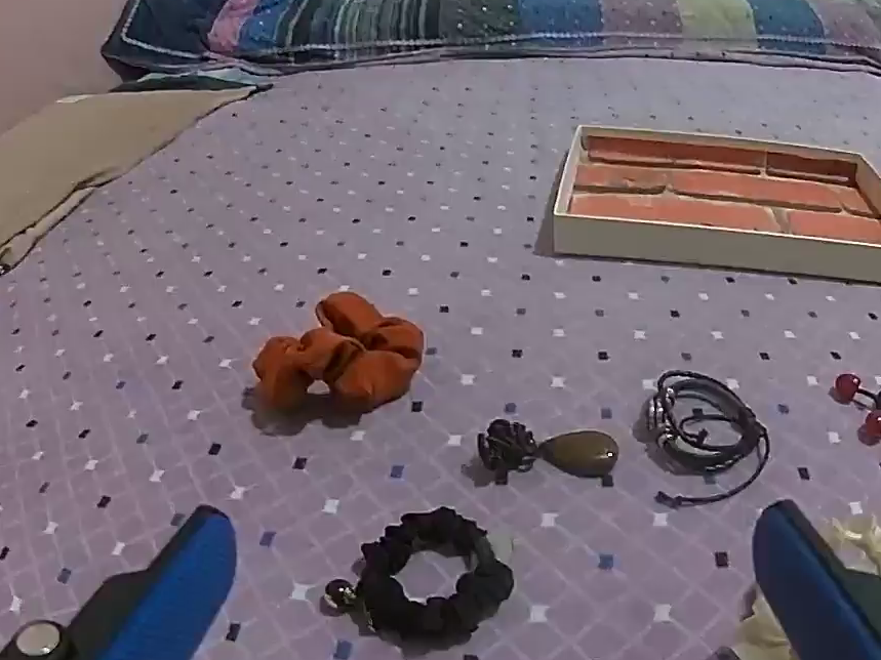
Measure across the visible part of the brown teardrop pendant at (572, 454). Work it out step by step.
Physical span ≈ 4.0 cm
Opposite edges: (541, 454), (618, 454)
Span in the image = 618 - 541 = 77 px
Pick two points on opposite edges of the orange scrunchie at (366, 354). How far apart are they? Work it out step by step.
Physical span ≈ 9.1 cm
Opposite edges: (261, 350), (422, 352)
Span in the image = √((422 - 261)² + (352 - 350)²) = 161 px
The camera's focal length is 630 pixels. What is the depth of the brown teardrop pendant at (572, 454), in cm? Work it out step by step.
Distance = focal length · physical span / span in the image = 630 · 4.0 / 77 = 32.7 cm
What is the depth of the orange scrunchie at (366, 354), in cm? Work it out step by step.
Distance = focal length · physical span / span in the image = 630 · 9.1 / 161 = 35.6 cm
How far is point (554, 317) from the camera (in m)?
0.428
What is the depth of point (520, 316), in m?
0.429
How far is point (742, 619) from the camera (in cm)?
23.3
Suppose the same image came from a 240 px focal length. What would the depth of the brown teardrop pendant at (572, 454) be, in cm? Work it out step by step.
Distance = focal length · physical span / span in the image = 240 · 4.0 / 77 = 12.5 cm
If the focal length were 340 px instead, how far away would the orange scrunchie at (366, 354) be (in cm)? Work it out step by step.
Distance = focal length · physical span / span in the image = 340 · 9.1 / 161 = 19.2 cm
